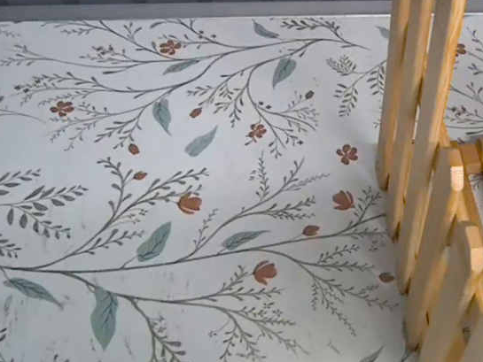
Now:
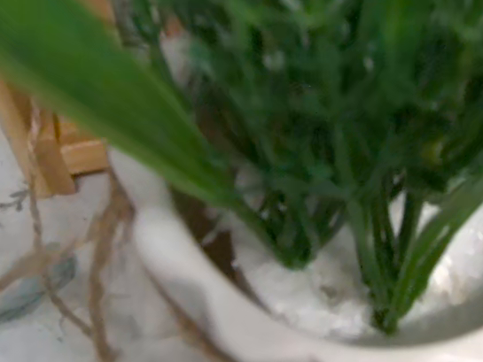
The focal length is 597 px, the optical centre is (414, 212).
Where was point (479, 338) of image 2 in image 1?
out of view
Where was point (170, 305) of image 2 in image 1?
out of view
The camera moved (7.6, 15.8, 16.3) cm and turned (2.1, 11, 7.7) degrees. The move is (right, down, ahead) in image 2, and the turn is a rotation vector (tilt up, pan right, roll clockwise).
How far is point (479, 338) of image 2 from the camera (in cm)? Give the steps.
Match in image 1: out of view, so can't triangulate
Depth ≈ 8.1 cm
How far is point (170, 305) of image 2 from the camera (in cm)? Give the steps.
Match in image 1: out of view, so can't triangulate
Depth ≈ 8.3 cm
